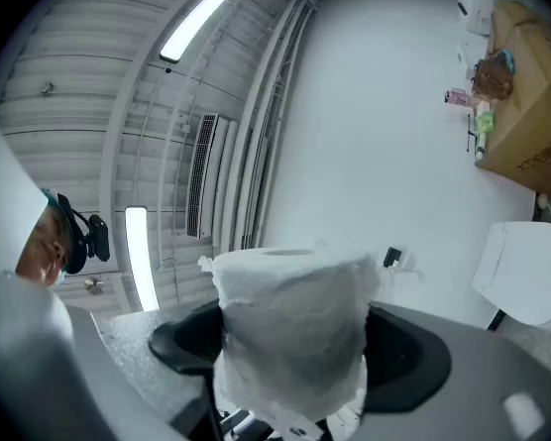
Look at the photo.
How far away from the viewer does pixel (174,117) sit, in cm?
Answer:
Approximately 119.4 cm.
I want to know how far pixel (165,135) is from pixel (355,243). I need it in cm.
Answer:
Approximately 222.6 cm.
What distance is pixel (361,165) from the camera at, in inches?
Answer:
Approximately 45.4 in.
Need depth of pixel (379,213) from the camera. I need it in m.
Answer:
Approximately 1.047 m.
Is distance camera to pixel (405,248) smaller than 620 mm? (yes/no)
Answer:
No.
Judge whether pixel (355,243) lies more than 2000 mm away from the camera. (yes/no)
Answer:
No.
